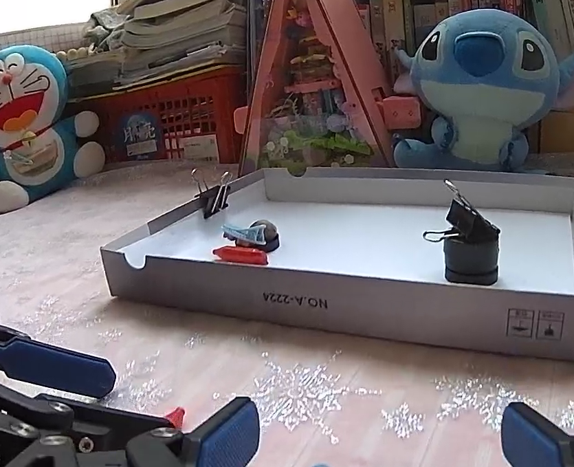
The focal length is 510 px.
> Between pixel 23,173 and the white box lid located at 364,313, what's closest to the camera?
the white box lid located at 364,313
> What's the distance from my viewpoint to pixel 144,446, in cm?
around 8.5 centimeters
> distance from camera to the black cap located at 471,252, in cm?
around 28.2 centimeters
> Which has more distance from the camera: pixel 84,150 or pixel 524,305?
pixel 84,150
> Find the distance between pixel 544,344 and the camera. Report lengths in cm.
around 21.1 centimeters
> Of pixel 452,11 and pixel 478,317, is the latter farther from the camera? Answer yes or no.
no
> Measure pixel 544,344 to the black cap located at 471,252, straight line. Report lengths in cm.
around 8.3 centimeters
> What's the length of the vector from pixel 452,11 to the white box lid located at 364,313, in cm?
around 47.6 centimeters
